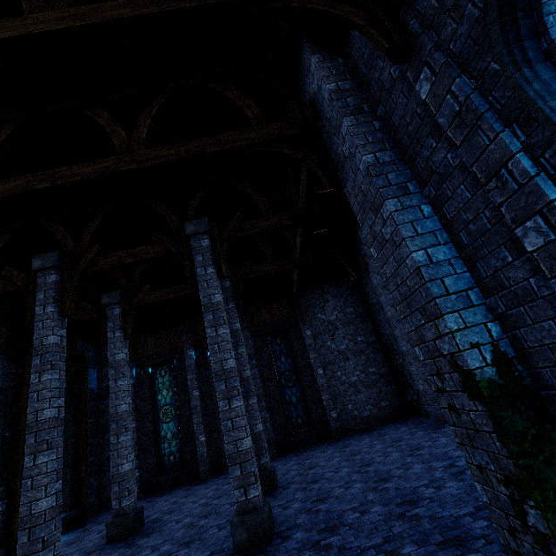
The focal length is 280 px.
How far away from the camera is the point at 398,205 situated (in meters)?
3.54

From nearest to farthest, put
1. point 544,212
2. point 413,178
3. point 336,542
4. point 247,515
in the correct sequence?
1. point 544,212
2. point 413,178
3. point 336,542
4. point 247,515

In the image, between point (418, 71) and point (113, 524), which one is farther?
point (113, 524)

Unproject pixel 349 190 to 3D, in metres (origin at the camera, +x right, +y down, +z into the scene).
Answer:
(1.17, -1.43, 4.58)

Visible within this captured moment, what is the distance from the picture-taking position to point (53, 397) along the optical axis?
6.26 metres

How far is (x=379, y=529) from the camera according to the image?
4.54m

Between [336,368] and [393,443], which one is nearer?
[393,443]

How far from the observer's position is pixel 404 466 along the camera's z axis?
6.94 meters

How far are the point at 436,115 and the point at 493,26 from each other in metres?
1.01

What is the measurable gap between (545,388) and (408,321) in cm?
145

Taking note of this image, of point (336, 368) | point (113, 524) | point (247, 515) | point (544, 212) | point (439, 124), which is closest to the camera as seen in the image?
point (544, 212)

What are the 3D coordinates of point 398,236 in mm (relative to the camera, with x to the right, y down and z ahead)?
(1487, -518, 3477)

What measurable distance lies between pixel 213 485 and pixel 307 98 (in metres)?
12.8

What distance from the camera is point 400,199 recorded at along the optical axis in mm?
3572

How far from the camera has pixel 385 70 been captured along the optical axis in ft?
12.2

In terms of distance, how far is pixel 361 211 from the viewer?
4351mm

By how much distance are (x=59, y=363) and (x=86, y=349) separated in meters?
8.11

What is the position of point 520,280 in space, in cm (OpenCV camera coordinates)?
(221, 2, 257)

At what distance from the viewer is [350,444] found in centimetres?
1084

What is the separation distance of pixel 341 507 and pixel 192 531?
3.73 m

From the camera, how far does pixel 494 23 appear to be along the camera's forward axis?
197 centimetres

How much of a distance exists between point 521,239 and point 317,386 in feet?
41.2

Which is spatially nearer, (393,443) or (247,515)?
(247,515)
